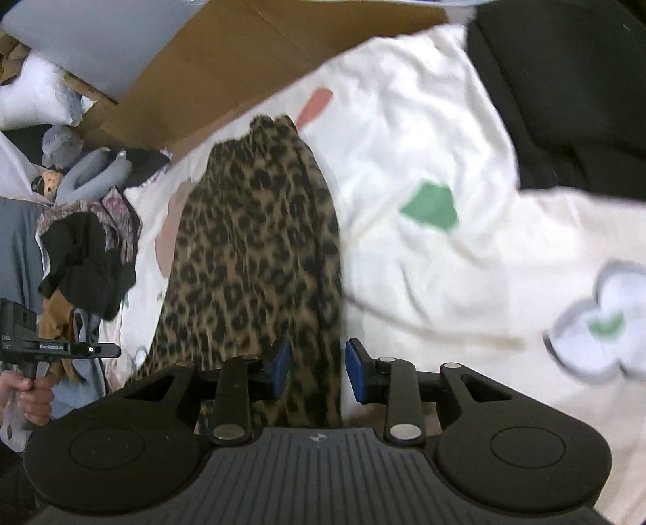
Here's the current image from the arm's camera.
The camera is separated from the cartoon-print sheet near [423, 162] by 8.9 inches.
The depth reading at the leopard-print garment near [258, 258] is 10.8 inches.
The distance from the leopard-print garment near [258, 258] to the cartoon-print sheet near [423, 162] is 6.7 inches.
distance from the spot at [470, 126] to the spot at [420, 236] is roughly 4.1 inches
